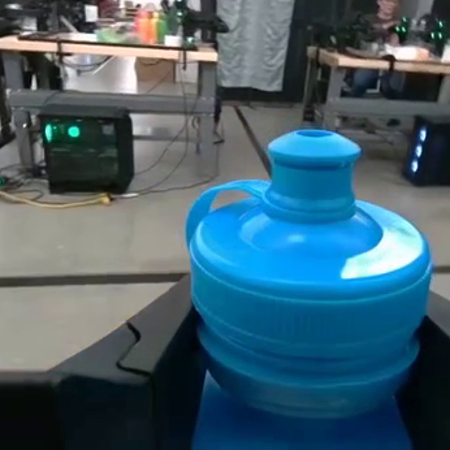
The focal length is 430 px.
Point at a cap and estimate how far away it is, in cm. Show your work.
Position in the image: (225, 359)
Edges: (300, 130), (321, 415)
Size in the image = sqrt((321 - 300)^2 + (415 - 130)^2) = 286 px
Real size: about 5.2 cm
Distance = focal length * real size / size in the image = 430 * 5.2 / 286 = 7.8 cm
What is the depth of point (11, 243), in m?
2.031
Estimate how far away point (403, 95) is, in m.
3.308
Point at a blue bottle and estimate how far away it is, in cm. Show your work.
Position in the image: (310, 263)
Edges: (191, 290), (428, 290)
Size in the image = 428 - 191 = 237 px
Real size: about 4.3 cm
Distance = focal length * real size / size in the image = 430 * 4.3 / 237 = 7.8 cm
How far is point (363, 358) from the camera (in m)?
0.071
